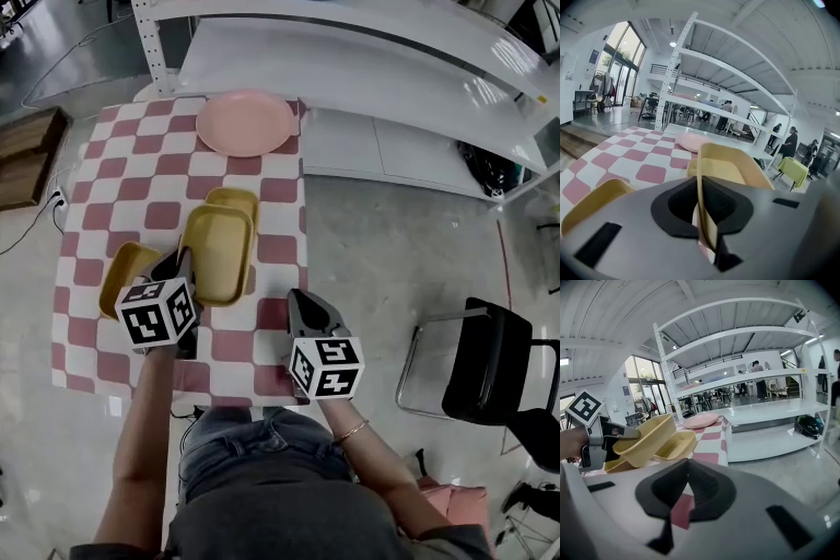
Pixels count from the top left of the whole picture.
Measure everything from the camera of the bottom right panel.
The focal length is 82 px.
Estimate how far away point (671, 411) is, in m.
5.54
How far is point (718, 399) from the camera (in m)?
4.14
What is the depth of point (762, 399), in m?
2.73
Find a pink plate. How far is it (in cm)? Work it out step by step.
Position in the image: (702, 420)
Endpoints: (683, 425), (719, 415)
Span in the image = √((719 − 683)² + (425 − 415)²) = 37 px
Real span ≈ 23.5 cm
Depth = focal length × real span ÷ span in the image = 82 × 23.5 ÷ 37 = 52.1 cm
